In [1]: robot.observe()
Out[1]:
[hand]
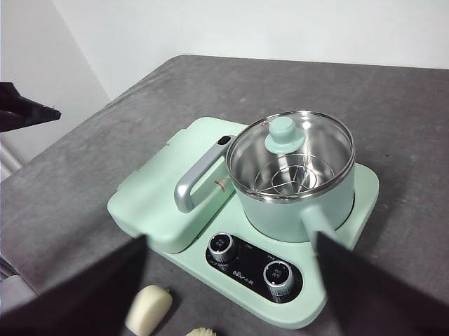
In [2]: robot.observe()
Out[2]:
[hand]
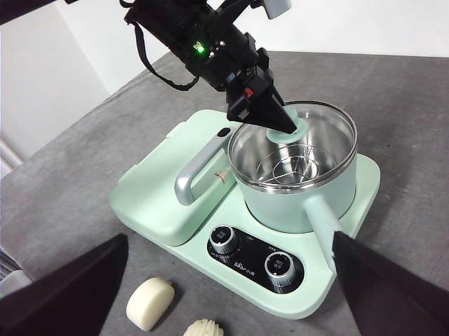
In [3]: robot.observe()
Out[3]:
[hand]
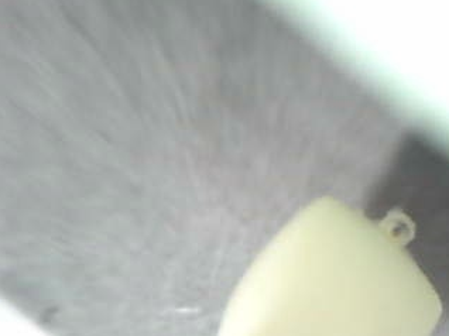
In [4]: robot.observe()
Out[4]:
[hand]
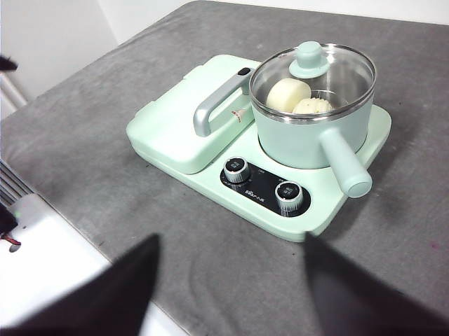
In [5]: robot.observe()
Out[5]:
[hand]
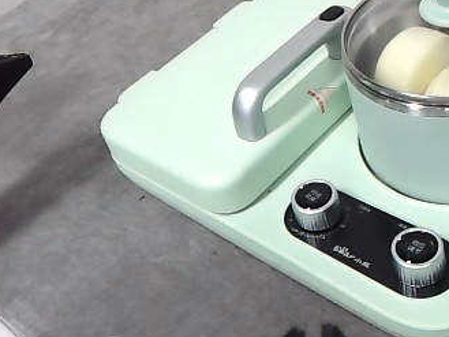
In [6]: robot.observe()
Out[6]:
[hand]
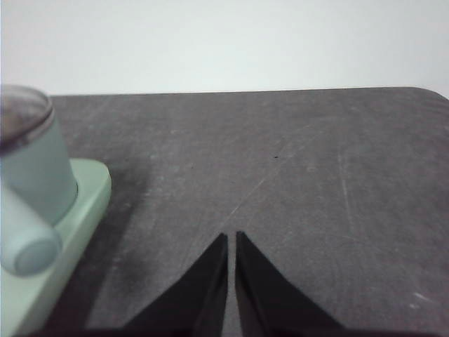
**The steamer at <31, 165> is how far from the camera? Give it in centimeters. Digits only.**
24.5

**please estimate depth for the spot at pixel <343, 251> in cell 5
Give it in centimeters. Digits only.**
40.3

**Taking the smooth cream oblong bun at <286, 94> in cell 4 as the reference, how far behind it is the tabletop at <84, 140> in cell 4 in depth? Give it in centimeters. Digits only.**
23.8

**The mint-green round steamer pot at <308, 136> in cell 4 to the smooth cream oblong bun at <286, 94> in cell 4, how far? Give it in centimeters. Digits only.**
8.1

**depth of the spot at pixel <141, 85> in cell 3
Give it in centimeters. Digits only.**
17.2

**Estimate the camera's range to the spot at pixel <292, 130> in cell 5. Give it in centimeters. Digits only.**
46.7

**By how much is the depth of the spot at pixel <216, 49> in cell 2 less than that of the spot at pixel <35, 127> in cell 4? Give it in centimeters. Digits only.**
41.7

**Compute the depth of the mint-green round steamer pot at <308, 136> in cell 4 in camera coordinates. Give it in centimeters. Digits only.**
37.5

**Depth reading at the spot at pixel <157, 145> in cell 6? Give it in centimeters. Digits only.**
51.4

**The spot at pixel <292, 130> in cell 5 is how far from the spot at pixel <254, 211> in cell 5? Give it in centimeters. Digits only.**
7.0

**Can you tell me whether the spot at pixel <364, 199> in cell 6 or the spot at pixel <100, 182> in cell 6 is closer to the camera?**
spot at pixel <100, 182> in cell 6

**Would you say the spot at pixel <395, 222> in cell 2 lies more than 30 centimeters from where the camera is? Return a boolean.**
True

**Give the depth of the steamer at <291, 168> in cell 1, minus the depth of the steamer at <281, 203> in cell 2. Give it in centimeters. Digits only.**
5.6

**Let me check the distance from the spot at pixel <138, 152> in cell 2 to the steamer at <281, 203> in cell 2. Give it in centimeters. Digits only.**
45.1

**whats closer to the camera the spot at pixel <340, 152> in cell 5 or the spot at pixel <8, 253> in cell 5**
spot at pixel <340, 152> in cell 5

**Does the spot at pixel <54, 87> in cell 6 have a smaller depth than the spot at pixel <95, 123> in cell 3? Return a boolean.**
False

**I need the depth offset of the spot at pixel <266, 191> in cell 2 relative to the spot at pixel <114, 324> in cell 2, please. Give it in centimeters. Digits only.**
-8.6

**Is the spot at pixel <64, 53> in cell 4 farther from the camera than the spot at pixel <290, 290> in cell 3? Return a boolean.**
True

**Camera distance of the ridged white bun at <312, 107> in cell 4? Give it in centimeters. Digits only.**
40.7

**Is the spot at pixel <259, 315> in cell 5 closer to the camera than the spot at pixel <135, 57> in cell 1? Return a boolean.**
True

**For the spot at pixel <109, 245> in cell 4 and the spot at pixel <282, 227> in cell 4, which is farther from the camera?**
spot at pixel <109, 245> in cell 4

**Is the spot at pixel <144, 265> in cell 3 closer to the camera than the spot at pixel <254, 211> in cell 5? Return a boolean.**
True

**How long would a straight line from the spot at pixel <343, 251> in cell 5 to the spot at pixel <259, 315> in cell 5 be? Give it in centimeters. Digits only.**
9.1

